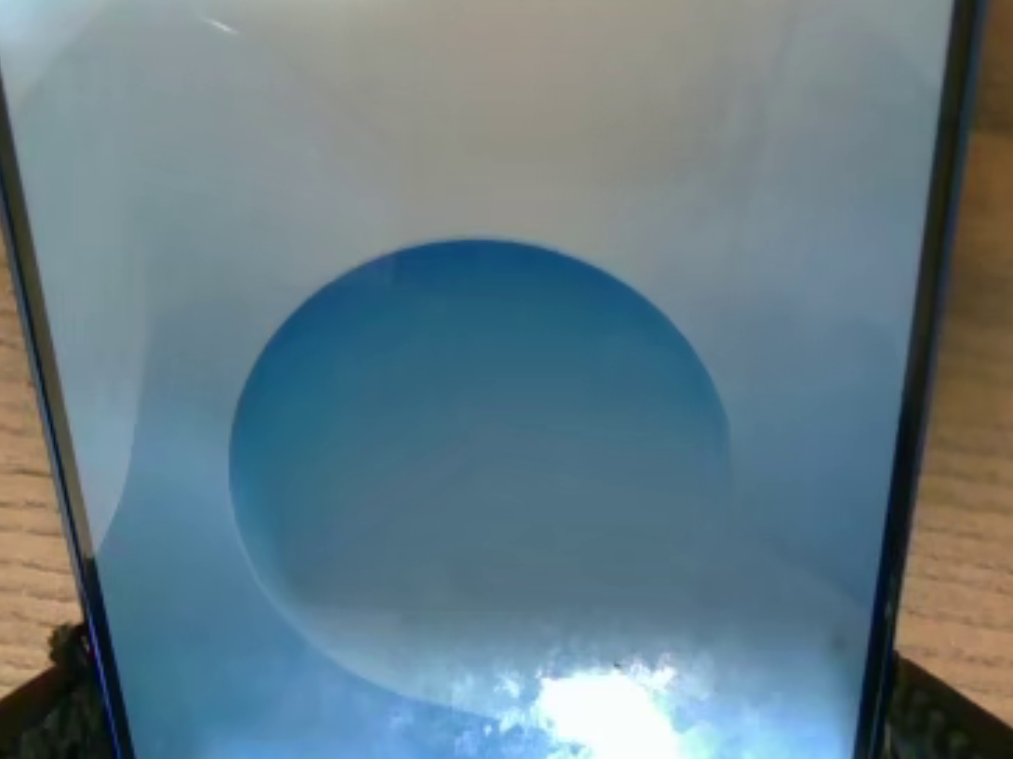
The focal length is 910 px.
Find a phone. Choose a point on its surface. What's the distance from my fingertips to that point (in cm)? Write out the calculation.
Where the fingertips would meet: pixel (489, 713), depth ≈ 9.5 cm
Phone: pixel (481, 163), depth ≈ 6.9 cm
Ahead = object depth - fingertip depth = 6.9 - 9.5 = -2.6 cm
Right of the fingertips ≈ 0.0 cm
Down from the fingertips ≈ -5.1 cm
Straight-line distance = √(ahead² + right² + down²) = √((-2.6)² + 0.0² + (-5.1)²) = 5.7 cm
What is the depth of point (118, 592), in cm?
8.3
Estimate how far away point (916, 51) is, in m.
0.066
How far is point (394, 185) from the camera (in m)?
0.070
